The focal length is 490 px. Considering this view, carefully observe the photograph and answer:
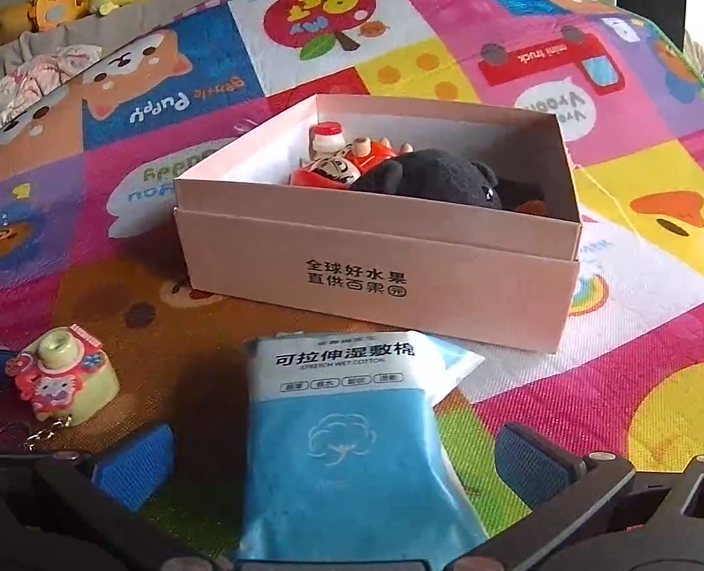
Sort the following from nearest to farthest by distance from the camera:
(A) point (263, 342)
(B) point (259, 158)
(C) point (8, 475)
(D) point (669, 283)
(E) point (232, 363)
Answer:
(C) point (8, 475) < (A) point (263, 342) < (E) point (232, 363) < (D) point (669, 283) < (B) point (259, 158)

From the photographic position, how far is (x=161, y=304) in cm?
26.4

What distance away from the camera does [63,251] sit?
32.9 cm

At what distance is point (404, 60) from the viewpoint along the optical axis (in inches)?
18.42

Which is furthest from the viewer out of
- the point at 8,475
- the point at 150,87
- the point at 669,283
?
the point at 150,87

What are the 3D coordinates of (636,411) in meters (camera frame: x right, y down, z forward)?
(0.126, 0.054, 0.187)

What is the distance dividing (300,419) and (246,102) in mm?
406

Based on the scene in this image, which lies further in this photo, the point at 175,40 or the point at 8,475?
the point at 175,40

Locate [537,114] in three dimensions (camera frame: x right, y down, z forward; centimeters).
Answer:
(13.9, -12.9, 33.6)

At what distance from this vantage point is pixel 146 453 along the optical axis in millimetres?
105

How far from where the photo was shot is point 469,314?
22.1 centimetres

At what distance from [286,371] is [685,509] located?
12.4cm

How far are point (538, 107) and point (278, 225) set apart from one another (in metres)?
0.342

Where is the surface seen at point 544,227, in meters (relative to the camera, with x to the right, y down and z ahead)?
(0.079, -0.024, 0.190)

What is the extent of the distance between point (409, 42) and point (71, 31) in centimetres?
123.7

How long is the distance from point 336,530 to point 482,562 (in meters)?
0.061

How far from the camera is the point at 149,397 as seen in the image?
0.673 ft

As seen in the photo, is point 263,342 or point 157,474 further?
point 263,342

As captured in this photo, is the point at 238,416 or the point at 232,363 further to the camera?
the point at 232,363

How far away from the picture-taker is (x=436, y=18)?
483 millimetres

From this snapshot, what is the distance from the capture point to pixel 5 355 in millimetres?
195

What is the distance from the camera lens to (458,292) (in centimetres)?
21.7

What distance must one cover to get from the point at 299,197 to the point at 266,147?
4.63 inches
